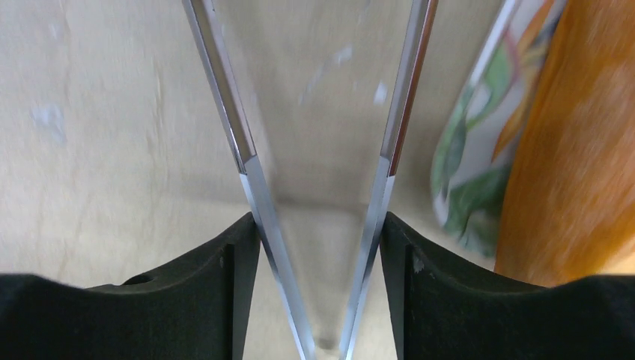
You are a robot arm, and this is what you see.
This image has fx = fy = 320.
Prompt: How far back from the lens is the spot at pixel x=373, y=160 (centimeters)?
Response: Roughly 14.7 cm.

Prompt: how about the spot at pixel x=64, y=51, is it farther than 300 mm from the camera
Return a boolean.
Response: False

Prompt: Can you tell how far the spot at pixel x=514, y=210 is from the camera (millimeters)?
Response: Roughly 122 mm.

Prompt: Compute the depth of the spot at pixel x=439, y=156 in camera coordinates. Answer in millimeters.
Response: Roughly 135 mm.

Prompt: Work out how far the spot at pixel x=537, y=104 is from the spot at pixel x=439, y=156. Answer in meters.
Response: Roughly 0.039 m.

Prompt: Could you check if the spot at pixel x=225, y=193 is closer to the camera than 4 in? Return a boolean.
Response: False

